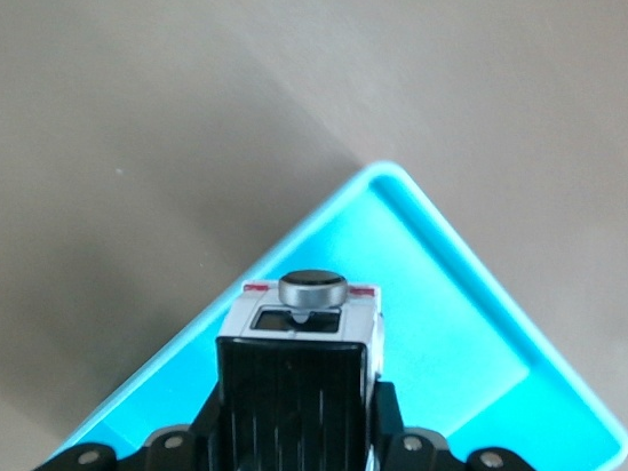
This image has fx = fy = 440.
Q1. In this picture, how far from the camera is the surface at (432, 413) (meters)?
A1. About 0.367m

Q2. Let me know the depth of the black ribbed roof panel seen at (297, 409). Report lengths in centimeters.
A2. About 12.5cm

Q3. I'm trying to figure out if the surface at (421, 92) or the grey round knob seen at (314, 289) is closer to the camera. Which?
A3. The grey round knob seen at (314, 289)

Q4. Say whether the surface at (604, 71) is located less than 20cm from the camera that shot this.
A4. No

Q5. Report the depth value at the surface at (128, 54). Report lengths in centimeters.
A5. About 30.6cm

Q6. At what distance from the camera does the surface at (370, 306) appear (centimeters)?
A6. About 14.0cm

